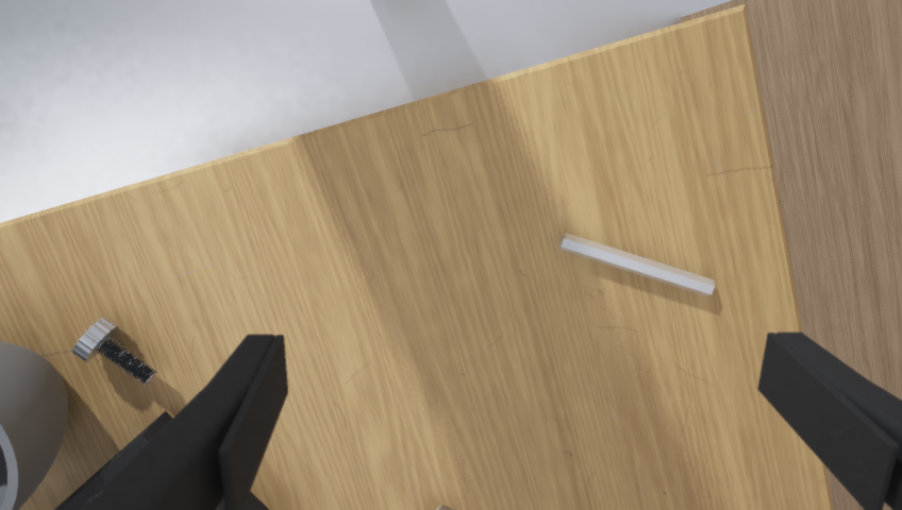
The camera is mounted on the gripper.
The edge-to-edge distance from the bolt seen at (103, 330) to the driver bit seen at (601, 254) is 0.18 meters.
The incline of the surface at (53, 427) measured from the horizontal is 78 degrees.
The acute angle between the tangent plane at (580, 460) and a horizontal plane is 0 degrees.
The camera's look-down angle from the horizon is 76 degrees.
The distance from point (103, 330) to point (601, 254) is 0.21 meters.
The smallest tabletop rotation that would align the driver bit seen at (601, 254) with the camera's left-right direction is 18 degrees.
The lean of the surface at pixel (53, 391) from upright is 19 degrees.
